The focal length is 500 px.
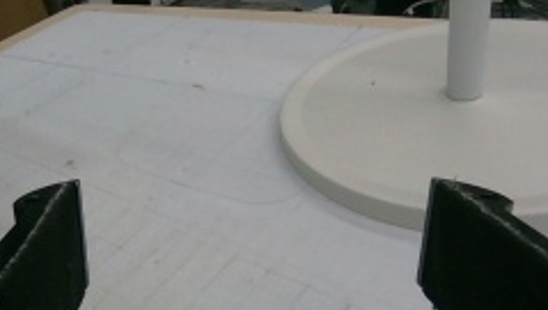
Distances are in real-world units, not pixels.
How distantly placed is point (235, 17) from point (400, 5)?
4.308ft

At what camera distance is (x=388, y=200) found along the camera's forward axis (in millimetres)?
234

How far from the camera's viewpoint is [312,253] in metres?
0.23

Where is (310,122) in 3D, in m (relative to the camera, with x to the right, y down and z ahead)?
(0.020, -0.018, 0.298)

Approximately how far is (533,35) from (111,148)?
281 mm

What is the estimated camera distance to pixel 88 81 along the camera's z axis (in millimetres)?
440

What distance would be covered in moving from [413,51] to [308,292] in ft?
0.68

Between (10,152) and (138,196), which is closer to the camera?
(138,196)

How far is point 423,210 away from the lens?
0.743ft

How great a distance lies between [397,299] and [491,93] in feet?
0.49

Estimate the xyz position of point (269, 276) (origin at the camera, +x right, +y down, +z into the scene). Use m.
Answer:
(-0.002, 0.054, 0.219)

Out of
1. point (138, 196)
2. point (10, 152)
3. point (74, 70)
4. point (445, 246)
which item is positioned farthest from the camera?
point (74, 70)

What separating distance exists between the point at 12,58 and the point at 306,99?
0.38 meters

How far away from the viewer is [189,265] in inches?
9.08

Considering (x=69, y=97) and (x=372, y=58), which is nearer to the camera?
(x=372, y=58)

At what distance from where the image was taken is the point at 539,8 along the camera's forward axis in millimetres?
1004

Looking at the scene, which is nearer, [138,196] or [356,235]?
[356,235]

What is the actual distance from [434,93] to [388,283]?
0.14 metres

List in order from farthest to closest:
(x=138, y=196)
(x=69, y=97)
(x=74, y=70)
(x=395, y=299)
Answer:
(x=74, y=70)
(x=69, y=97)
(x=138, y=196)
(x=395, y=299)

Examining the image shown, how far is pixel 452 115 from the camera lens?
0.928ft

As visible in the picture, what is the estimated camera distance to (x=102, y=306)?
0.706ft

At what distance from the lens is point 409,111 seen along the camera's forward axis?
29.4 centimetres

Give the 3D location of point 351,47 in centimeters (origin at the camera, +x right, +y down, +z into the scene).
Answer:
(5.4, -7.7, 38.0)
